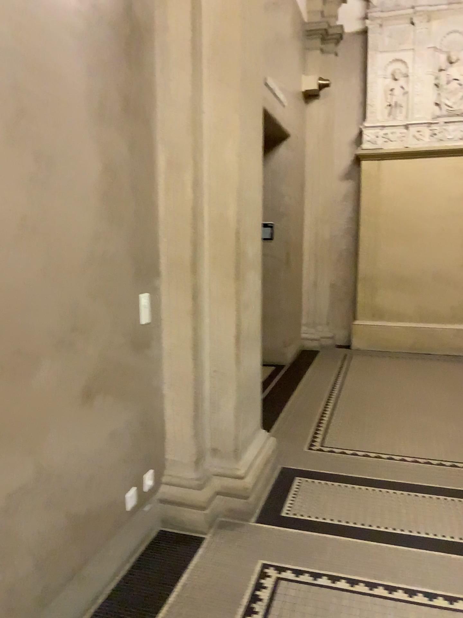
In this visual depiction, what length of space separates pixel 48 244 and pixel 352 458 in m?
2.60

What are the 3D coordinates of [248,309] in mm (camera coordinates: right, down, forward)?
(93, 11, 2998)

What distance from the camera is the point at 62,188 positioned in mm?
1819

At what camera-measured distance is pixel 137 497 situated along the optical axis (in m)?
2.48

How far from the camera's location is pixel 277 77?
13.0ft

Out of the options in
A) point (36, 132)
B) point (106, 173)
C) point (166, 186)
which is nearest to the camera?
point (36, 132)

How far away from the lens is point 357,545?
2.49m

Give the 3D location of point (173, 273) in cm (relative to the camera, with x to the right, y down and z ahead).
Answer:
(-30, -17, 259)

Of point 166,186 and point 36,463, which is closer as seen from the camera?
point 36,463

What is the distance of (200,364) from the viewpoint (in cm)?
278

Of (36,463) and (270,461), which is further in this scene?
(270,461)

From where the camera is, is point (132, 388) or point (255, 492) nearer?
point (132, 388)

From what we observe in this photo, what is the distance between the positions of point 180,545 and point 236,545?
0.89 feet

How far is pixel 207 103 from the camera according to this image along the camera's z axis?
8.61ft

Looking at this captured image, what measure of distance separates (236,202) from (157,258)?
54 centimetres

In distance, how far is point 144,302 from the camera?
2480 mm

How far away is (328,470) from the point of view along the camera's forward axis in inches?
131

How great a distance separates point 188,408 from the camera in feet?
8.94

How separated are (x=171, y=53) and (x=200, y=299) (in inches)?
47.6

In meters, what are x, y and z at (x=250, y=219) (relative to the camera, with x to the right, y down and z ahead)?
(0.10, -0.50, 2.94)

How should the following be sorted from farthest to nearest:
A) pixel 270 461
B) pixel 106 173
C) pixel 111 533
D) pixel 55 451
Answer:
pixel 270 461 > pixel 111 533 > pixel 106 173 > pixel 55 451

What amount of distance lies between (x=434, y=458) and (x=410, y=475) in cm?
34

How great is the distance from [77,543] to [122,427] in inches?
19.8
